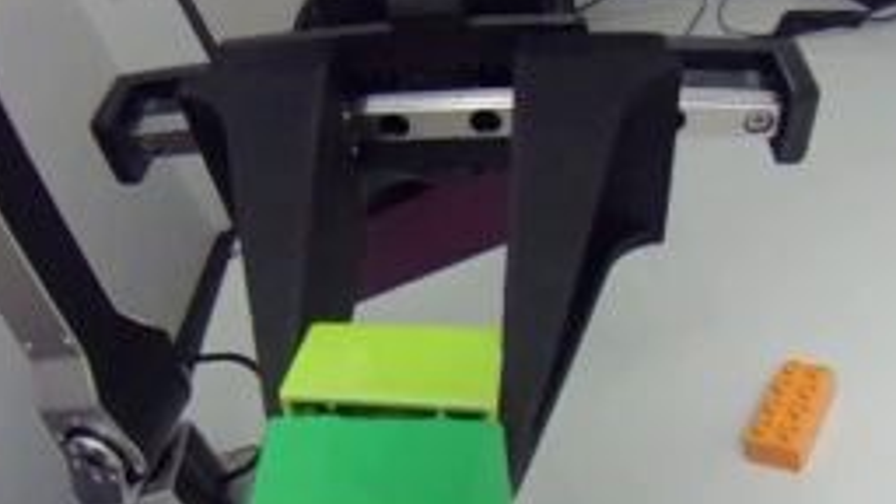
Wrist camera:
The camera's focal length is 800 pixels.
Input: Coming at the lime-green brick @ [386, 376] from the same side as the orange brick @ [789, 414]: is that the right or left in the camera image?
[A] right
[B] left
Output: A
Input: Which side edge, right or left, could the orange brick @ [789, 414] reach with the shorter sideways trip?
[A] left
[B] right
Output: B
